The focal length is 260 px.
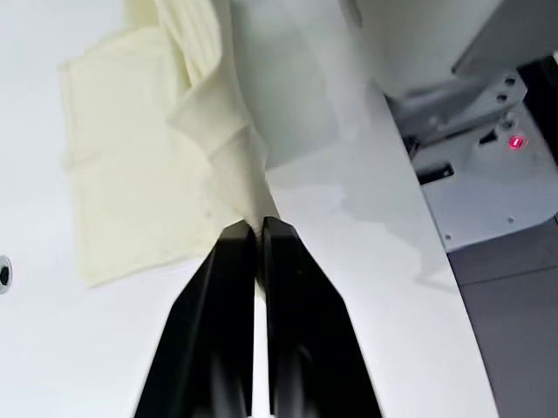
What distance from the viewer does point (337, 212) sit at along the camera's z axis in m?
0.229

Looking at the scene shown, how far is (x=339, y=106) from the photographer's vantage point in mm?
236

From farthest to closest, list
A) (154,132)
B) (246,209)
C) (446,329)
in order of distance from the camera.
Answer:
(154,132), (446,329), (246,209)

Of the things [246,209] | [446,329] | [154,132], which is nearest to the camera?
[246,209]

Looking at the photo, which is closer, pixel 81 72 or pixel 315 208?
pixel 315 208

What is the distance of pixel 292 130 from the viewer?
24.9 cm

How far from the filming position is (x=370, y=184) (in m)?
0.223

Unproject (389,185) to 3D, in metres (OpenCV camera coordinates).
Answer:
(0.092, -0.030, 0.218)

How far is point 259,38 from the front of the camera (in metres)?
0.268

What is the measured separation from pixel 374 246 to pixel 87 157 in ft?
1.214

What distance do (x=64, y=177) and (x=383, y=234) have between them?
16.15 inches

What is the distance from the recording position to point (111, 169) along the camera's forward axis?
0.330 m

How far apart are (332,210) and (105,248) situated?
276 millimetres

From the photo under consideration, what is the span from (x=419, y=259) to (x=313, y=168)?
11.6cm

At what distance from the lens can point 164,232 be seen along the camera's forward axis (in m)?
0.292

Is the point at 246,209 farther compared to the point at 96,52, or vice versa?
the point at 96,52

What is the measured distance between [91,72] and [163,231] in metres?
0.259

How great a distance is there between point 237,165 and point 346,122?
172mm

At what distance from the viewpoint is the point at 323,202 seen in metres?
0.234

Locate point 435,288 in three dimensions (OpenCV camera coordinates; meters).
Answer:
(0.121, 0.052, 0.203)

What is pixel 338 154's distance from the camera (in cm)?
23.3

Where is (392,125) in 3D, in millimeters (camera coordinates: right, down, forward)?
(96, -80, 221)
